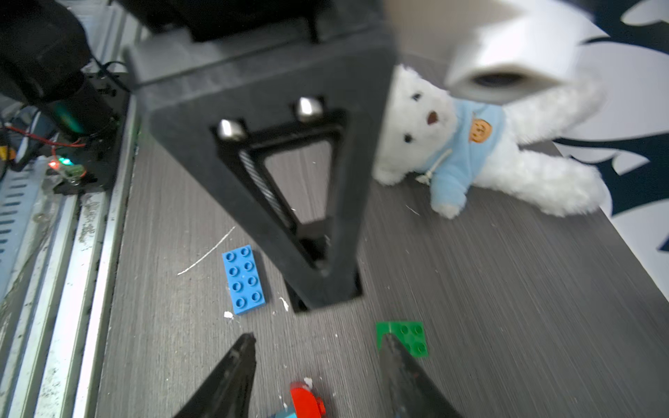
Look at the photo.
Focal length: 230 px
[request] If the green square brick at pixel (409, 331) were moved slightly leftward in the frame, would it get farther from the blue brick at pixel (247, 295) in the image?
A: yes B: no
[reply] B
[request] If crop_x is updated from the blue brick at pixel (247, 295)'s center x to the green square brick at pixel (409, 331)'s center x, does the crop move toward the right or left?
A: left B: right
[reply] B
